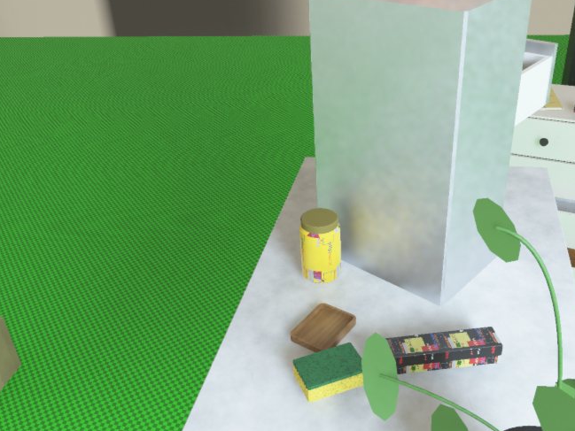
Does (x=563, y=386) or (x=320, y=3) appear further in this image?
(x=320, y=3)

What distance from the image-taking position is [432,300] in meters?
1.080

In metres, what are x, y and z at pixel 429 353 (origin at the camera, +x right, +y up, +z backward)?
(0.208, -0.203, -0.932)

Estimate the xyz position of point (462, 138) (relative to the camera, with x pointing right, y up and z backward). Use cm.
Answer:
(25.5, 11.2, -92.5)

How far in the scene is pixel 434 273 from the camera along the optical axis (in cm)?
105.0

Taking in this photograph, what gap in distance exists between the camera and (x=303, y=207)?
137.9 cm

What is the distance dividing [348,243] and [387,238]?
0.098 meters

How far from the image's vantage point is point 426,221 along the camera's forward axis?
1.015 m

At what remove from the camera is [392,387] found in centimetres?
69.0

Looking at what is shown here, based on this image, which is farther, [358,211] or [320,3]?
[358,211]

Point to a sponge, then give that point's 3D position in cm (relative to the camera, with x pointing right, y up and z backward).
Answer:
(329, 372), at (6.0, -22.7, -91.7)

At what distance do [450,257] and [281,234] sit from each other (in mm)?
381

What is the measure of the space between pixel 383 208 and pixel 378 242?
0.074 meters

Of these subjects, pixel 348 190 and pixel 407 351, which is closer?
pixel 407 351

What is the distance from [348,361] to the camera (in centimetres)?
93.3

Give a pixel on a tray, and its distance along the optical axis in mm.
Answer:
[322, 327], 1041 mm

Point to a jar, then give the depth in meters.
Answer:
[320,245], 1.096 meters

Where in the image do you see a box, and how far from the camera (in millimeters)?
[446, 350], 936 millimeters

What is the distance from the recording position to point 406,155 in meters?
0.986

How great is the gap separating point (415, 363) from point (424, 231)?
214 millimetres

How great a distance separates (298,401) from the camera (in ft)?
3.001
